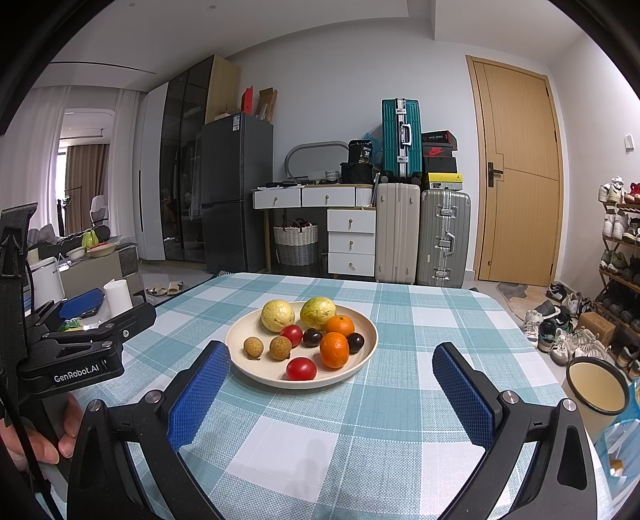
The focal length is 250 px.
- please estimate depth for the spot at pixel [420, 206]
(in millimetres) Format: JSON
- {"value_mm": 1551}
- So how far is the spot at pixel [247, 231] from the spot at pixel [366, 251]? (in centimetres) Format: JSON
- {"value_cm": 102.6}
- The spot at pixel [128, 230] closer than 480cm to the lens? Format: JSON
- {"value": true}
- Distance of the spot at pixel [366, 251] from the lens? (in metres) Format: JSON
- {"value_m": 1.753}
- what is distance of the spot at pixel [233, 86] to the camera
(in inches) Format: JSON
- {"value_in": 80.0}
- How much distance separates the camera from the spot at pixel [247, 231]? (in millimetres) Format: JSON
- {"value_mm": 2003}
